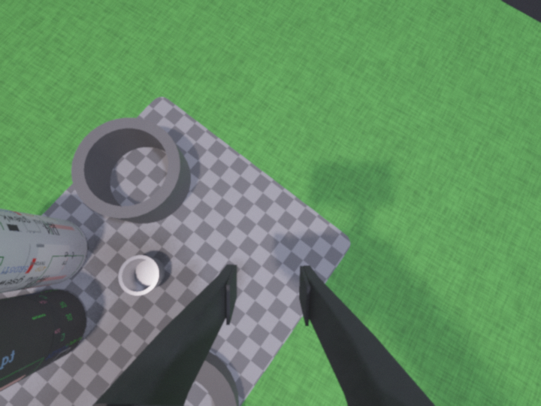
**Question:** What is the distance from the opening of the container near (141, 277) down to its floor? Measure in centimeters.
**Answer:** 2 centimeters

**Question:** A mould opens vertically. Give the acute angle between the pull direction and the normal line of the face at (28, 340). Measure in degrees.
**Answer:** 90°

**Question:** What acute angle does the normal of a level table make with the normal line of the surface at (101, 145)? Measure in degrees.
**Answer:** 90°

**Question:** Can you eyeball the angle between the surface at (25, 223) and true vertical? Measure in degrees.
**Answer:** 0°

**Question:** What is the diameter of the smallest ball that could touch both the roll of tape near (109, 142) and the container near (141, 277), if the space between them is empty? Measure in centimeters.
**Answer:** 3 centimeters

